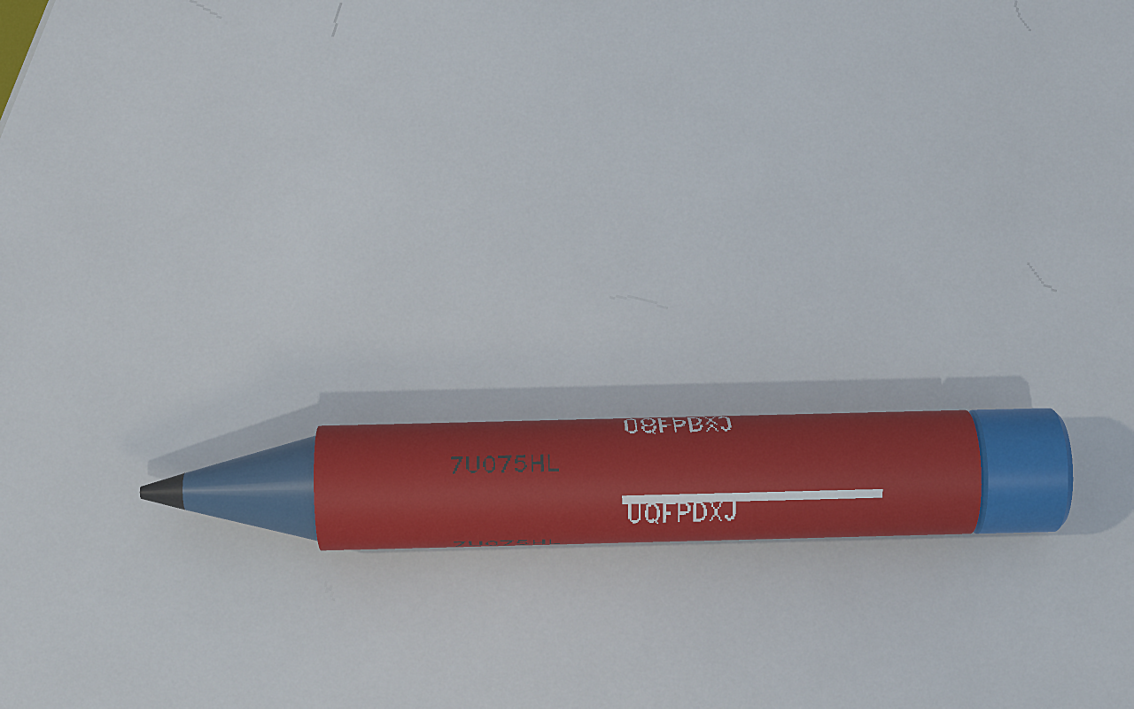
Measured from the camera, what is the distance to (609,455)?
0.292 metres

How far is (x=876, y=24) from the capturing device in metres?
0.341

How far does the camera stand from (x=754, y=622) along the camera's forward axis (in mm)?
302

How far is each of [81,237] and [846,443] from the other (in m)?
0.126

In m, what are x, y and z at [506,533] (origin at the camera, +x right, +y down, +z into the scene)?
(-0.009, 0.026, 0.294)

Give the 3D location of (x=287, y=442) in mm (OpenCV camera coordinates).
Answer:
(-43, 14, 312)

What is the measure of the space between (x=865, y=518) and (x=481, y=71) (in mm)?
101

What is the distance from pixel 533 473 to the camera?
0.291 metres

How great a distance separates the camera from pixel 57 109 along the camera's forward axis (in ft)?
1.092

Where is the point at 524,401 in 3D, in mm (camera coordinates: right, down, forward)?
(-7, 7, 315)

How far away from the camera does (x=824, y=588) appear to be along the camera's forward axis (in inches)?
11.97

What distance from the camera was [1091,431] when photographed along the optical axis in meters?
0.314

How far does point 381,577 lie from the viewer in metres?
0.304

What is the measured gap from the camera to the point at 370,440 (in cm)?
29.4

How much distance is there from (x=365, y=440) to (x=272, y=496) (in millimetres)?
16

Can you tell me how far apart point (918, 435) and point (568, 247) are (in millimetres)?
66

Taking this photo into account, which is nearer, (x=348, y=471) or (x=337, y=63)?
(x=348, y=471)

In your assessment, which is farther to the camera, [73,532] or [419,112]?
[419,112]

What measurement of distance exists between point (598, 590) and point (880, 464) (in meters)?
0.046

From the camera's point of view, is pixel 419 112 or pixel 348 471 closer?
pixel 348 471
